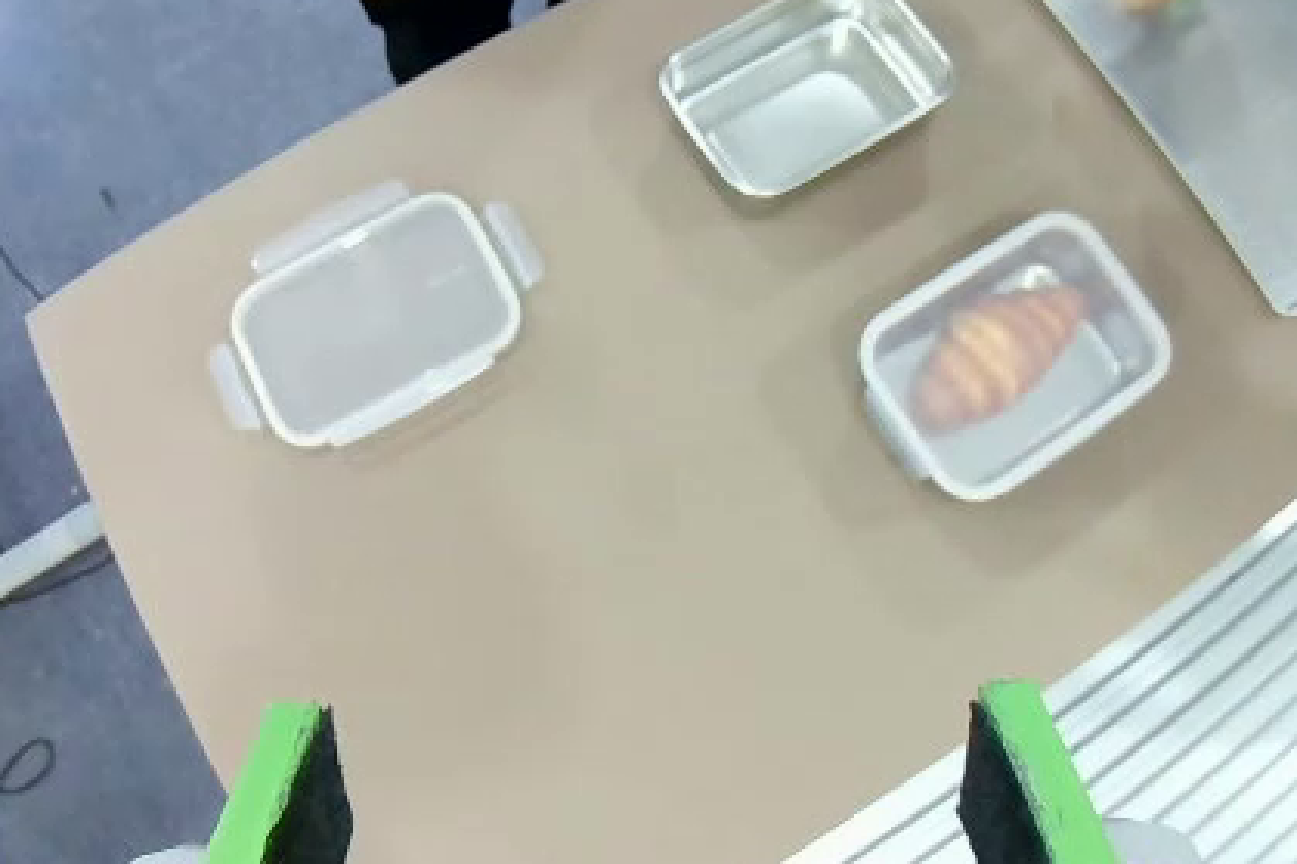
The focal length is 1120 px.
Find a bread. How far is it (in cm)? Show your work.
Pixel: (998, 348)
Edge pixels: (955, 313), (1030, 387)
Apparent size = sqrt((1030 - 955)^2 + (387 - 313)^2) = 105 px
Physical size ≈ 6.9 cm
Distance = focal length * physical size / apparent size = 1120 * 6.9 / 105 = 73.6 cm
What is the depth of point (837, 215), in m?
0.766
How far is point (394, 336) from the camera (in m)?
0.744
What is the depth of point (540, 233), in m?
0.766
